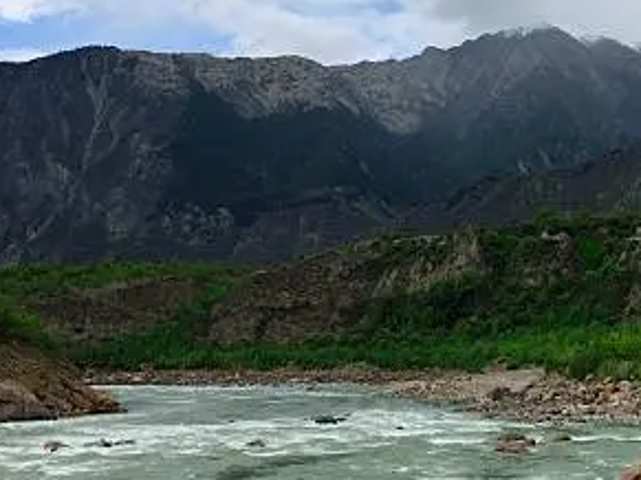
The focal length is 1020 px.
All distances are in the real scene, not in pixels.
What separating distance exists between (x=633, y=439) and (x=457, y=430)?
8.90 m

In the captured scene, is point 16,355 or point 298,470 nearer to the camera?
point 298,470

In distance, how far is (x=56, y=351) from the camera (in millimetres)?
66073

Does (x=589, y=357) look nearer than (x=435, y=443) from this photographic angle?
No

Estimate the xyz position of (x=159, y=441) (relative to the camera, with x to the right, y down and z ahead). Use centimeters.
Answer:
(-659, 838, 4326)

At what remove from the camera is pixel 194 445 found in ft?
136

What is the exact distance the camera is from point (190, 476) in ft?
108

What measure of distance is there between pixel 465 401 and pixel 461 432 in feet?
61.8

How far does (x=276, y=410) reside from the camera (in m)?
60.1

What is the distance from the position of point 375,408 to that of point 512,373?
2033 cm

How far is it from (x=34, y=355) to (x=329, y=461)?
30.5 metres

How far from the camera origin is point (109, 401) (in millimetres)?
62194

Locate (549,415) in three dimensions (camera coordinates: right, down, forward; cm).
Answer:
(1180, 905, 5158)

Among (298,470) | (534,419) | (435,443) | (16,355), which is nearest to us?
(298,470)

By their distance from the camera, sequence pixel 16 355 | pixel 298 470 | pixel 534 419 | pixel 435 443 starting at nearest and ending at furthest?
pixel 298 470
pixel 435 443
pixel 534 419
pixel 16 355

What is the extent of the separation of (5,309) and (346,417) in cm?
2151

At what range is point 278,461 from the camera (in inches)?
1435

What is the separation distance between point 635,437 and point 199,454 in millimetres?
17287

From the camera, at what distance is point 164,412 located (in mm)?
59684

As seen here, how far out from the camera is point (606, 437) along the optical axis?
4048cm

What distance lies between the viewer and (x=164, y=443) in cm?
4243

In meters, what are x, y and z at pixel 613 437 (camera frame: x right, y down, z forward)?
(11.92, 8.05, 40.41)

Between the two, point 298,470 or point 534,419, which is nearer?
point 298,470
